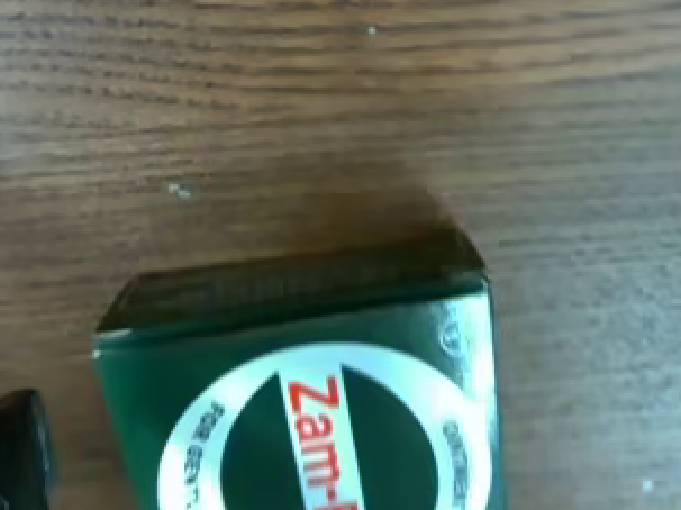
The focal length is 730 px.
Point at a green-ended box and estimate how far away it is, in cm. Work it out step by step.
Location: (300, 371)
Edges: (114, 428), (495, 398)
Span in the image = √((495 − 114)² + (428 − 398)²) = 382 px
True span ≈ 6.1 cm
Depth = focal length × true span ÷ span in the image = 730 × 6.1 ÷ 382 = 11.7 cm
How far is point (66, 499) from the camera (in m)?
0.144
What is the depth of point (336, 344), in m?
0.115
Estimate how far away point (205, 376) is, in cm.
11.4
